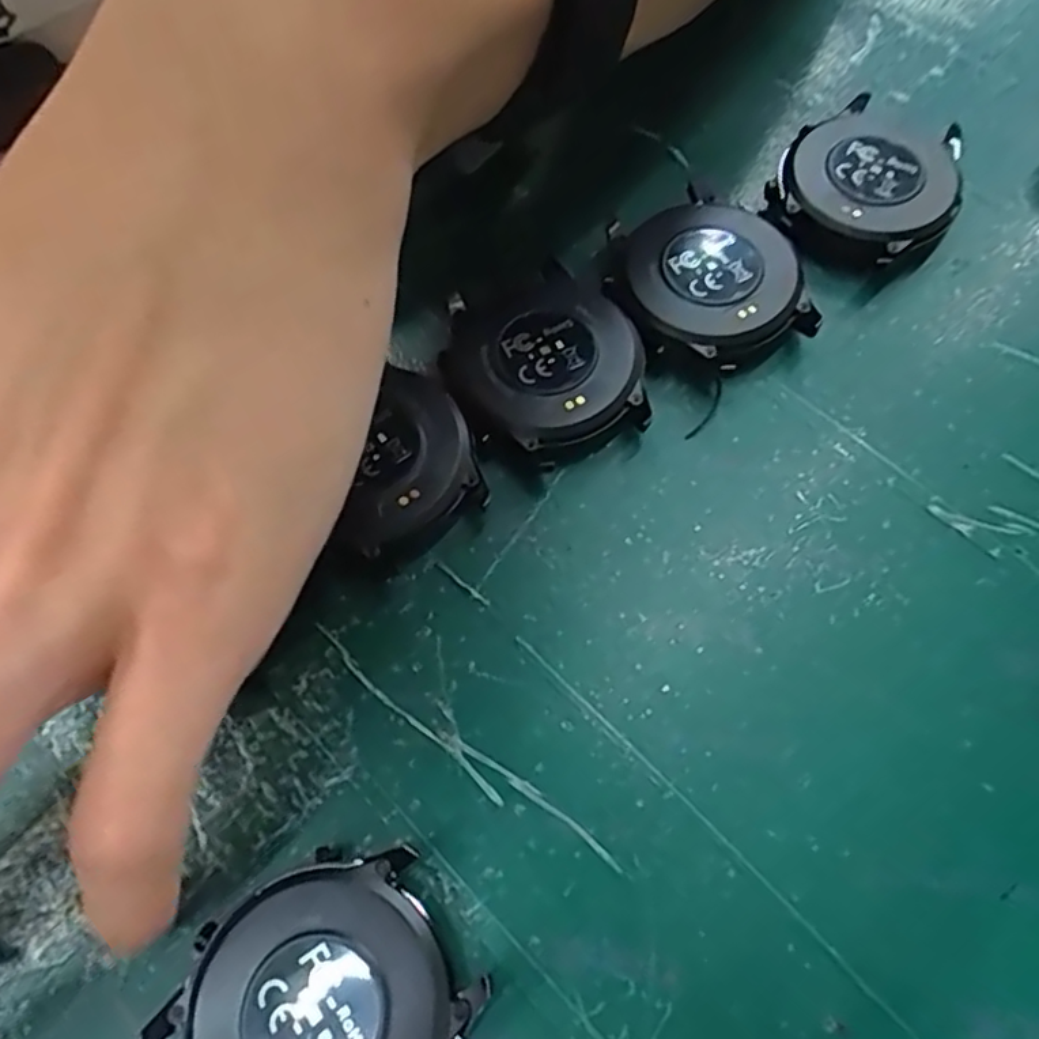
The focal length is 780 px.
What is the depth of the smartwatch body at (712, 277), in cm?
19.1
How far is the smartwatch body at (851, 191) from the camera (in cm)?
20.1
